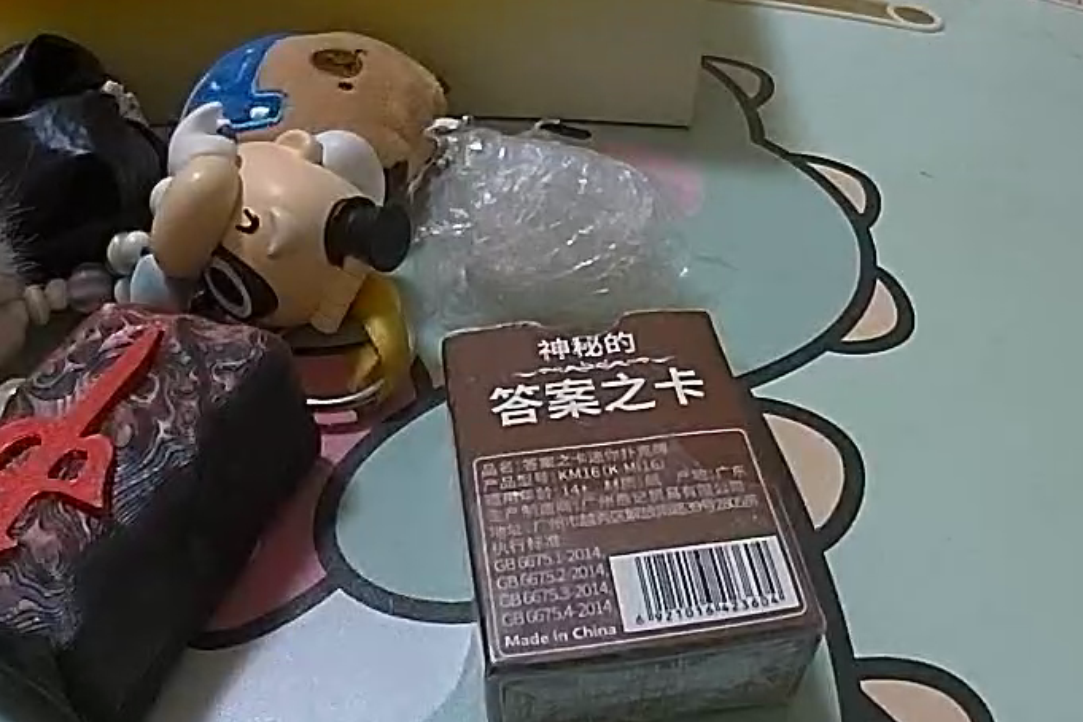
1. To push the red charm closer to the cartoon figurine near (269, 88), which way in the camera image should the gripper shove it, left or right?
right
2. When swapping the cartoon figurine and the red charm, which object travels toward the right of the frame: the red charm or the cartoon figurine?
the red charm
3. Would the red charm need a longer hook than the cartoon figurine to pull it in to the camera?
no
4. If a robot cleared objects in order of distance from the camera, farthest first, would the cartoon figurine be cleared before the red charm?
yes
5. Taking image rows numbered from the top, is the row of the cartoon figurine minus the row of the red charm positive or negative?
negative
